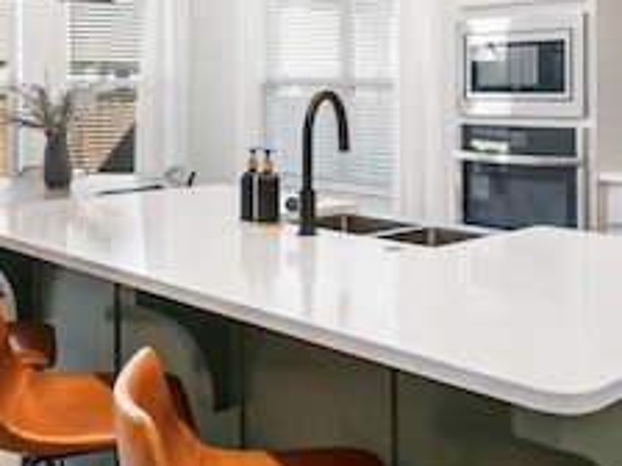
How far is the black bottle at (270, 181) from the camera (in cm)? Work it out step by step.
Endpoints: (268, 149), (268, 223)
Actual size ~ 18.8 cm
Size in the image = 223 - 149 = 74 px
Focal length ~ 900 px
Distance = focal length * actual size / size in the image = 900 * 18.8 / 74 = 228.6 cm
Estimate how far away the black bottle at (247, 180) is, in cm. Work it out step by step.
Endpoints: (251, 147), (245, 221)
Actual size ~ 19.1 cm
Size in the image = sqrt((251 - 245)**2 + (221 - 147)**2) = 74 px
Distance = focal length * actual size / size in the image = 900 * 19.1 / 74 = 232.3 cm
